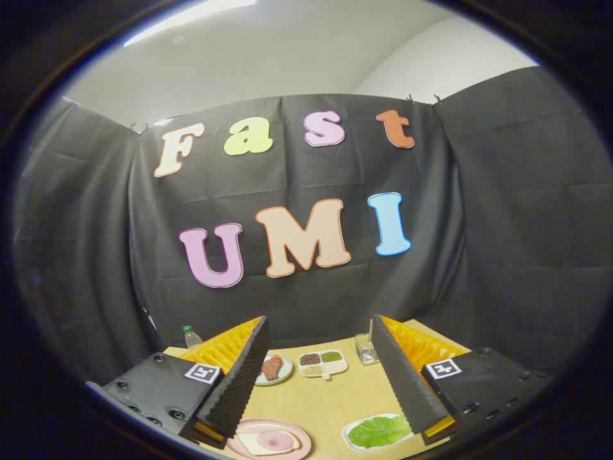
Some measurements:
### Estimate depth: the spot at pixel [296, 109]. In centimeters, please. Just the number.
87.2

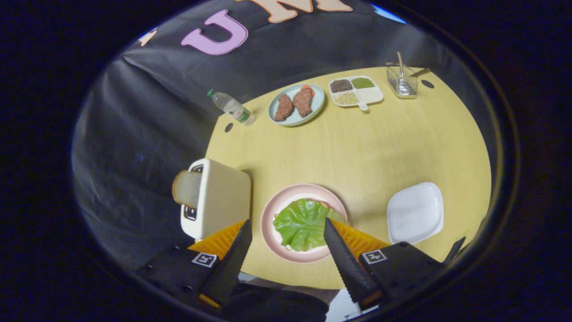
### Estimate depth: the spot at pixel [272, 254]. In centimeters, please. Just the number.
32.3

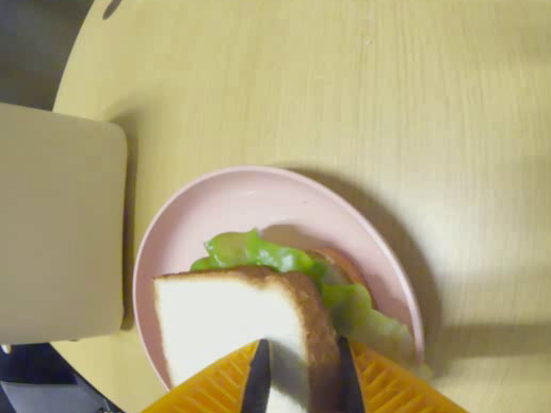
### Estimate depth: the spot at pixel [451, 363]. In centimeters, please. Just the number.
15.8

